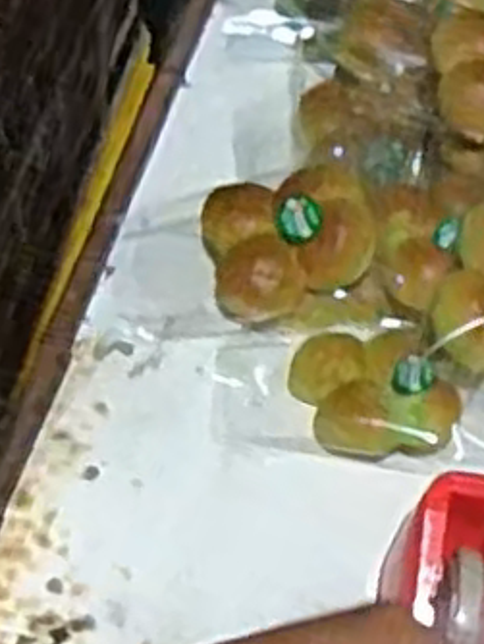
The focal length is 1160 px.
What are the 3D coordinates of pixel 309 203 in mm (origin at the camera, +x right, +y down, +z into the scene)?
(46, -79, 807)

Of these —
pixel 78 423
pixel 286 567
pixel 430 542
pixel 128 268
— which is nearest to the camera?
pixel 430 542

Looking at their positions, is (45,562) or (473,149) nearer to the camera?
(45,562)

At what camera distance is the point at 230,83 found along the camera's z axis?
992 mm

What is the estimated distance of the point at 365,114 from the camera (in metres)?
0.933

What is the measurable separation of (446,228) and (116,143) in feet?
0.997

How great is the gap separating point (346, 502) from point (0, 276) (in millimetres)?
267

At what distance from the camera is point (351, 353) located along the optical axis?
808 millimetres

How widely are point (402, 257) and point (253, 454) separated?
171mm

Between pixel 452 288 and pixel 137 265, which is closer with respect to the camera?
pixel 452 288

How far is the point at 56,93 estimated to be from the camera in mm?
818

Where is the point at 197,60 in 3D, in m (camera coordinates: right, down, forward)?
(-0.036, -0.217, 1.020)

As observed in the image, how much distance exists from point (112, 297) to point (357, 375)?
190mm

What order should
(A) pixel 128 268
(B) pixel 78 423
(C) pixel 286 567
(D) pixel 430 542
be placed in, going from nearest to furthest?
(D) pixel 430 542, (C) pixel 286 567, (B) pixel 78 423, (A) pixel 128 268

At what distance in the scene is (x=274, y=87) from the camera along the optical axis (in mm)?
981

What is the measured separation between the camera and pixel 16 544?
0.734m

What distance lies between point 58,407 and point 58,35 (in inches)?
9.67

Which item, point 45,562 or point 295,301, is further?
point 295,301

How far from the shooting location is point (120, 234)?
2.918 ft

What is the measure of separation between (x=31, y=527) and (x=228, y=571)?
0.131 m

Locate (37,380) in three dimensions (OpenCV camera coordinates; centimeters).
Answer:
(-14.0, 4.1, 80.4)

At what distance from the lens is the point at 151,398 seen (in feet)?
2.651

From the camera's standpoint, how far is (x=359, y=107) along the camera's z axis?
94.3cm
